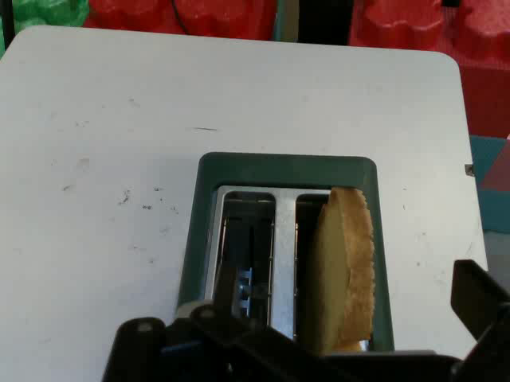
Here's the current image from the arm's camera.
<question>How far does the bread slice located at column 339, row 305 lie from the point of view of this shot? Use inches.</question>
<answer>~9.9 in</answer>
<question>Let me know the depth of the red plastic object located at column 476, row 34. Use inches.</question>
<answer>~30.6 in</answer>
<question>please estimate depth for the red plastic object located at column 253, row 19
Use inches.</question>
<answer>~34.8 in</answer>
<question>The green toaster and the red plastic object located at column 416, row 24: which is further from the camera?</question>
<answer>The red plastic object</answer>
